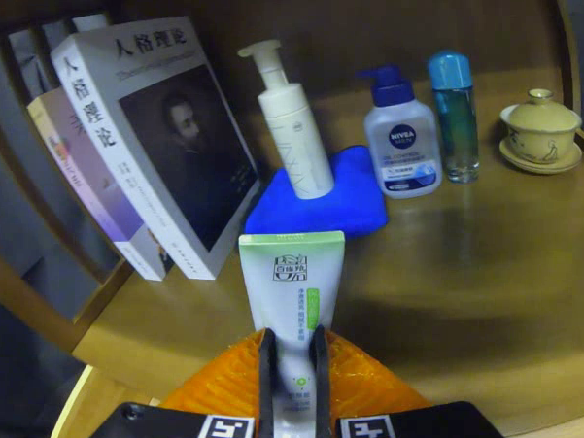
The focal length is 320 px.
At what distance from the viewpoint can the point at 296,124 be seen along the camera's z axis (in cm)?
27.3

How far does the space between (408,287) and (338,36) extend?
0.977 feet

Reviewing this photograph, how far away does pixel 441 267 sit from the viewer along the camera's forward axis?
210mm

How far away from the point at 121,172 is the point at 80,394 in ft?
0.81

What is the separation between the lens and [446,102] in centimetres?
22.9

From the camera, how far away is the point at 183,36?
0.837ft

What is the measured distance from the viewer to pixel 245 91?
1.163ft

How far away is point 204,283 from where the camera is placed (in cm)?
28.0

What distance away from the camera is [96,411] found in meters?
0.20

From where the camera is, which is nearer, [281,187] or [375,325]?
[375,325]

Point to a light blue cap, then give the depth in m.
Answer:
(450, 72), 0.208 m

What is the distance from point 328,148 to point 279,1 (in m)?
0.22

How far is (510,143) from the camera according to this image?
25.2 cm

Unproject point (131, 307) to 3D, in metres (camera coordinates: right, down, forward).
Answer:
(-0.160, 0.102, 0.278)

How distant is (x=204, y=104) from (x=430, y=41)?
254 mm

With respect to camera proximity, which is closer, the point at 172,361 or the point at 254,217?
the point at 172,361

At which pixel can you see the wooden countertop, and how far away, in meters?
[526,300], 0.157 meters

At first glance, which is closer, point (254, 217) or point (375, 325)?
point (375, 325)

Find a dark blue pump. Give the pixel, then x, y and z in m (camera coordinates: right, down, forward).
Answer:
(401, 137), at (0.092, -0.078, 0.248)

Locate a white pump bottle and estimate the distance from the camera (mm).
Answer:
(292, 125), 273 mm

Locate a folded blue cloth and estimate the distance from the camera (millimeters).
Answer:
(341, 205), 276 millimeters

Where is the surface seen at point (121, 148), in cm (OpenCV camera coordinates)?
(-12.4, -5.8, 20.2)
